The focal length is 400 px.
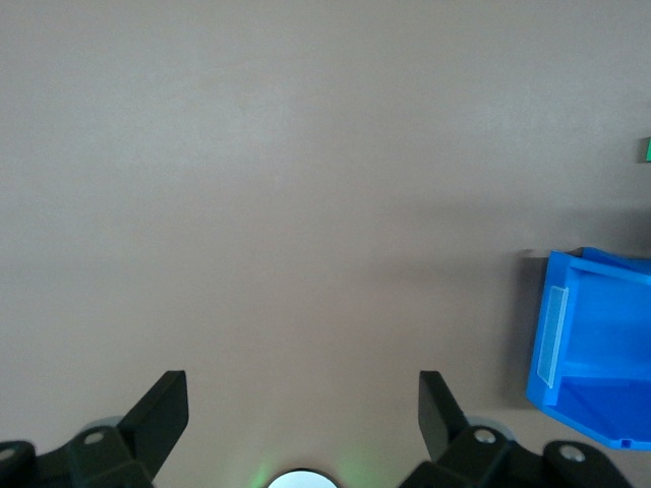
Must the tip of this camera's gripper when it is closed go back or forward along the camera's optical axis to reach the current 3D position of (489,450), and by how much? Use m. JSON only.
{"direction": "back", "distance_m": 0.065}

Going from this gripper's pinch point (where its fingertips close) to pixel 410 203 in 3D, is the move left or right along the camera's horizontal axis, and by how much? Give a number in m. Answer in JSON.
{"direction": "right", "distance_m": 0.136}

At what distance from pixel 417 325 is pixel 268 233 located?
0.28 meters

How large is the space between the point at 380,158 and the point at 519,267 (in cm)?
27.8

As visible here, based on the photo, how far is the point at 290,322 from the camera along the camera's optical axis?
0.65 meters

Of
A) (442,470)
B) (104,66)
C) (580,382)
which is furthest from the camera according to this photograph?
(580,382)

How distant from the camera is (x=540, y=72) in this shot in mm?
554

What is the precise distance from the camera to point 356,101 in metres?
0.57

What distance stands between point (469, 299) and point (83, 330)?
2.133 ft

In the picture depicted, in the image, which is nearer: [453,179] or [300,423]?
[453,179]

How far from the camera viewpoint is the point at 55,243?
0.64 meters

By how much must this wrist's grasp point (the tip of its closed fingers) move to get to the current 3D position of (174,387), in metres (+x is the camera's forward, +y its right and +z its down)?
(-0.025, -0.044, -0.013)

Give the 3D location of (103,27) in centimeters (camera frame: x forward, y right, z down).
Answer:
(56.5, -32.5, -31.9)

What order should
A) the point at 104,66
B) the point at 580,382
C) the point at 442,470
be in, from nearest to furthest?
the point at 442,470 < the point at 104,66 < the point at 580,382

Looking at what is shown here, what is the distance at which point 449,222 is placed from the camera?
606 mm

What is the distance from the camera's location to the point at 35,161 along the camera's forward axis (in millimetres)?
611

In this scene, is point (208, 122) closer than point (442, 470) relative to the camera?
No

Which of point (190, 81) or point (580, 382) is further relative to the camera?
point (580, 382)

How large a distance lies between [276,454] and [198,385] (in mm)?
190

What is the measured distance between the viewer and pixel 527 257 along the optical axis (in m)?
0.61

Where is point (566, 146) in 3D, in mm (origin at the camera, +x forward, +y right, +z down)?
(575, 350, -149)

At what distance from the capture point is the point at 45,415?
710 millimetres

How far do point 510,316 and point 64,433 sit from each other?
81.6 cm

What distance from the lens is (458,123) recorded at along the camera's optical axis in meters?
0.57

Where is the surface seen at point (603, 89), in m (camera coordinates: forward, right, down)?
(0.556, 0.392, -0.226)

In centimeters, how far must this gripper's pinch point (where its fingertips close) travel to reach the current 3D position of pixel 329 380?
53.5

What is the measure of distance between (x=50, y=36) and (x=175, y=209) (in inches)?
11.91
